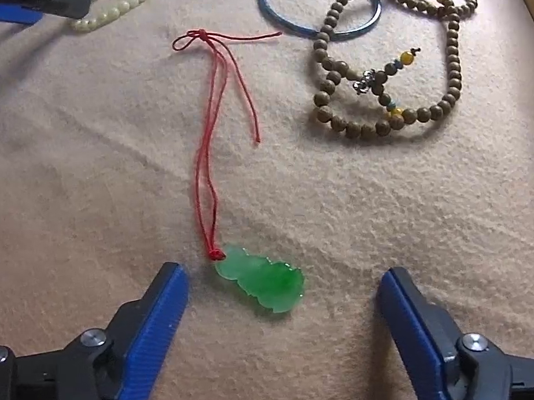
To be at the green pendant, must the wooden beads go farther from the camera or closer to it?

closer

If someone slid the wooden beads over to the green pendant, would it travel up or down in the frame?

down

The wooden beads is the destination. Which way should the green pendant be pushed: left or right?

right

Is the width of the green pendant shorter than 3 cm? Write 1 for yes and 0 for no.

1

